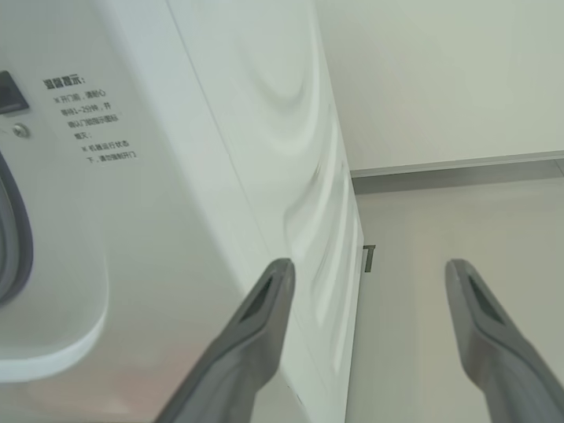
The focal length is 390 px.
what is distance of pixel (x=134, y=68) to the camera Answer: 17.5 centimetres
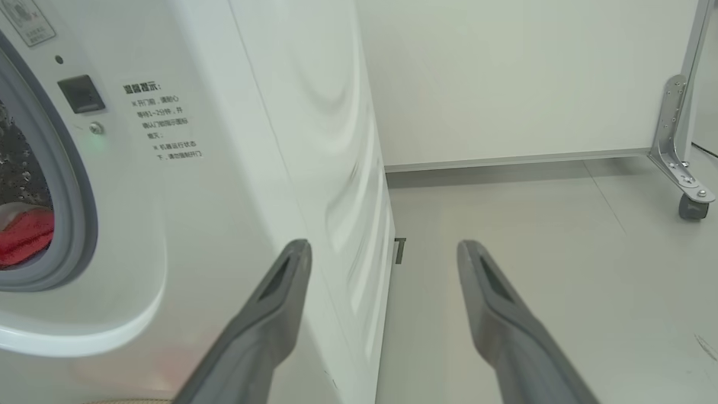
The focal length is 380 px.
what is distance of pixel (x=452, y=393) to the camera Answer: 44.5 centimetres
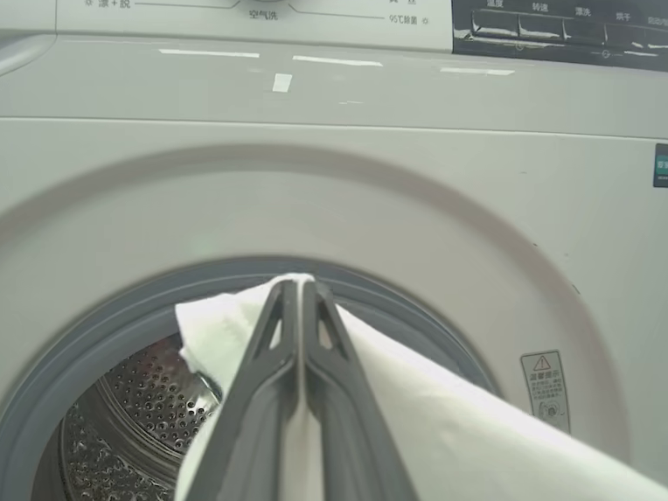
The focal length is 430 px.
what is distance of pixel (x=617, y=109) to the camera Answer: 22.9 centimetres
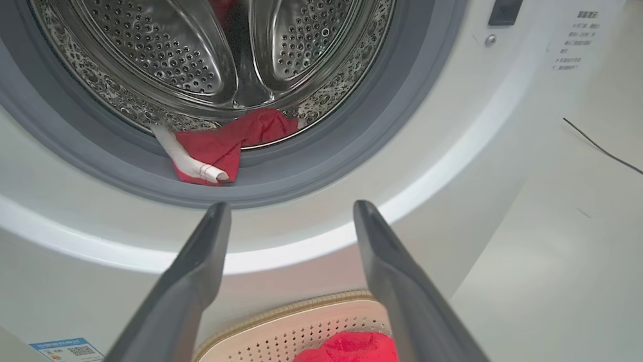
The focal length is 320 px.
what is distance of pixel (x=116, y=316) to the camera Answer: 25.4 centimetres
